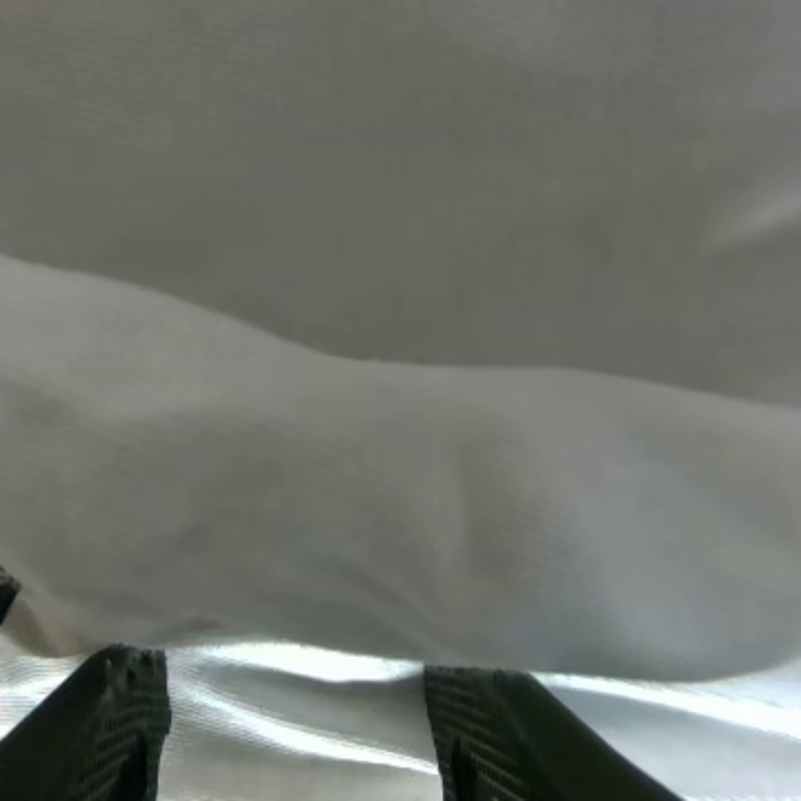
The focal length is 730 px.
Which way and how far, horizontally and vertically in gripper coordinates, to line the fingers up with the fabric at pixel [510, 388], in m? right by 0.028 m; up by 0.034 m
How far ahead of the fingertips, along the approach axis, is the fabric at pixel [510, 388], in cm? roughly 1.2 cm
